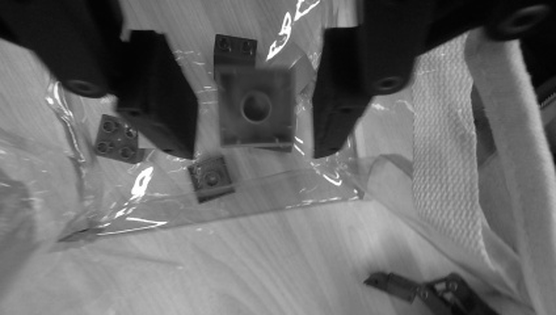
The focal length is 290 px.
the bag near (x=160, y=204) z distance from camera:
237 mm
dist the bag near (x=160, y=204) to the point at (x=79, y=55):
199 mm
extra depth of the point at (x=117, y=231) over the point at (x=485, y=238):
126 mm
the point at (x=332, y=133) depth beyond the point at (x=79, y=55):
32 mm
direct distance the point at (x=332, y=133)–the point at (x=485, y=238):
76 mm
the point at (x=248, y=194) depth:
245 mm
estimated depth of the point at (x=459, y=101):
128 mm
